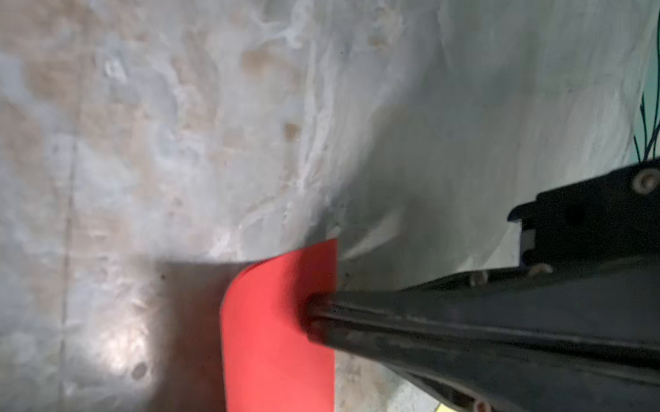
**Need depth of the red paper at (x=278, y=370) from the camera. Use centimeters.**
10.1 centimeters

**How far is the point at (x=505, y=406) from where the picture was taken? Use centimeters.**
9.9 centimeters

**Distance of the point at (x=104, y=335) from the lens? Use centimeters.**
6.2 centimeters

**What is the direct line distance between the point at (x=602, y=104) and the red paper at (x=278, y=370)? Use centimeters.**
37.4 centimeters

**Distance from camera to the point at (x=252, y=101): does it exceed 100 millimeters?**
No

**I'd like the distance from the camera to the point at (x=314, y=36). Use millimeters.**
100 millimeters

